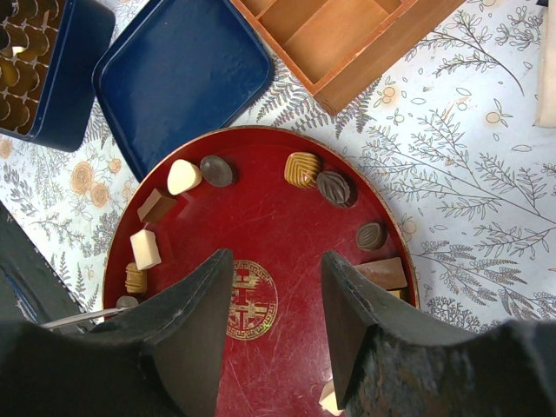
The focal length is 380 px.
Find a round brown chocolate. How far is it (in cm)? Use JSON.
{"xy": [216, 171], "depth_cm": 33.8}
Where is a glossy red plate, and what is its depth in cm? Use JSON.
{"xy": [260, 217], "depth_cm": 33.4}
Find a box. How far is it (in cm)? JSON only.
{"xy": [340, 39], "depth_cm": 31.8}
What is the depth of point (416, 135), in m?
0.29
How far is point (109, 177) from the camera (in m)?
0.43
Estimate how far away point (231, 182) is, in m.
0.34
